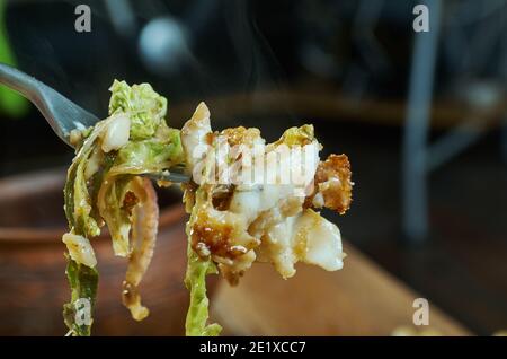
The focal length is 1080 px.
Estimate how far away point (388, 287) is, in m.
0.455
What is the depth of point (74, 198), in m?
0.302
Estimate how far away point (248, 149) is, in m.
0.299
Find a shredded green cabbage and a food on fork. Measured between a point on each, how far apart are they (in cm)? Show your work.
Shredded green cabbage: at (113, 182), depth ≈ 31.3 cm
Food on fork: at (215, 199), depth ≈ 29.9 cm
Difference across the image ≈ 3.1 cm
Depth difference = 31.3 − 29.9 = 1.4 cm
Distance = √(difference across the image² + depth difference²) = √(3.1² + 1.4²) = 3.4 cm
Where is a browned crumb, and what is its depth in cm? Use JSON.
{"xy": [332, 184], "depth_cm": 29.8}
